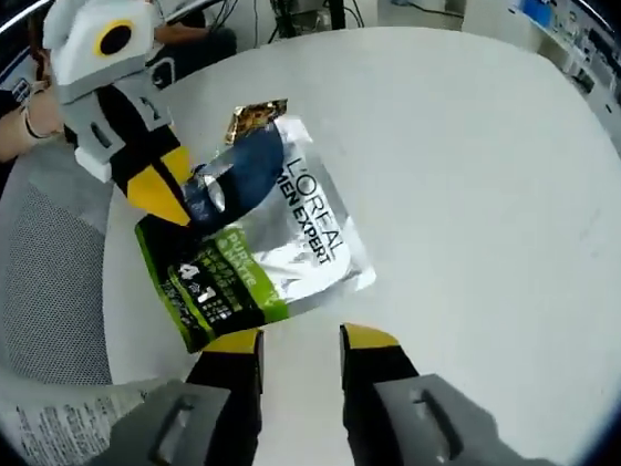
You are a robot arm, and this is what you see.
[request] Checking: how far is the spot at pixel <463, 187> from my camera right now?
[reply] approx. 171mm
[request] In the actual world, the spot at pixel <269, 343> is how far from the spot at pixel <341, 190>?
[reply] approx. 129mm
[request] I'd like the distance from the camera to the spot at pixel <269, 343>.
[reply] approx. 151mm
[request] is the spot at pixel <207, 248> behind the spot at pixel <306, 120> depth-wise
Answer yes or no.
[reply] no
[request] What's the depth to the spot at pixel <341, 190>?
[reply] approx. 183mm
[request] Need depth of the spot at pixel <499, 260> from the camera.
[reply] approx. 146mm
